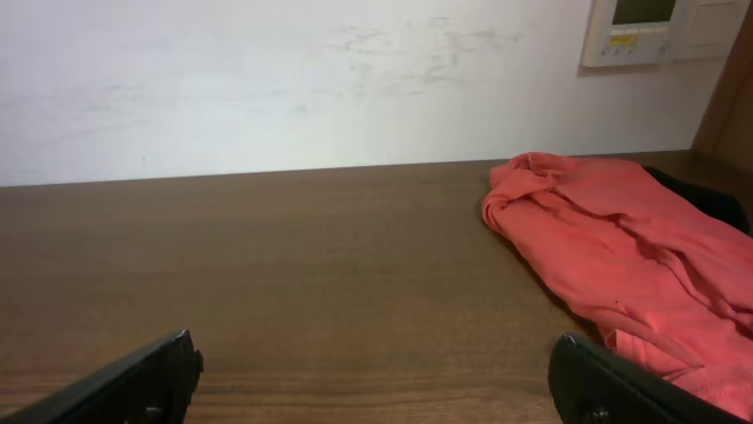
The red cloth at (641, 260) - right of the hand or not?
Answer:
yes
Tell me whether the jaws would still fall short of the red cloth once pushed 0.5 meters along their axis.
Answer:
no
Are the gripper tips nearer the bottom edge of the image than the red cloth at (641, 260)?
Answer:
yes
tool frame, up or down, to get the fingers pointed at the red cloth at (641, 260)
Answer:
down
